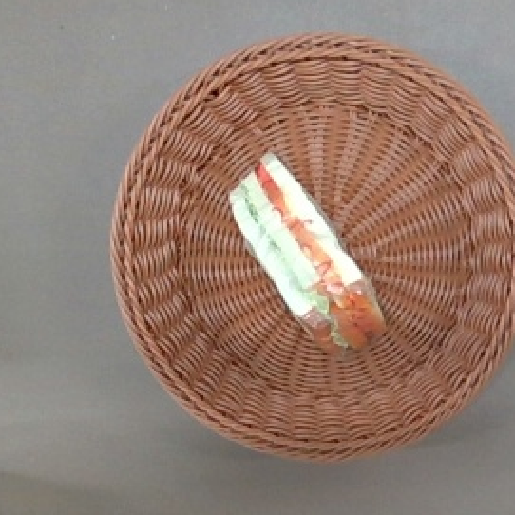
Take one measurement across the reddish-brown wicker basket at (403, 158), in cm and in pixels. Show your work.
True size ≈ 29.0 cm
Opposite edges: (323, 35), (323, 458)
Apparent size = 458 − 35 = 423 px
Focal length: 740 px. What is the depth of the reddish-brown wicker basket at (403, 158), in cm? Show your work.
Distance = focal length × true size / apparent size = 740 × 29.0 / 423 = 50.7 cm
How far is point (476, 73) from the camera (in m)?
0.530
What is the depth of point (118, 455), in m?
0.610
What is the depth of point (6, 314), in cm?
58.6
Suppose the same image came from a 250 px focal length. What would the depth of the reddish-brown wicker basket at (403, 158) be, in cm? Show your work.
Distance = focal length × true size / apparent size = 250 × 29.0 / 423 = 17.1 cm
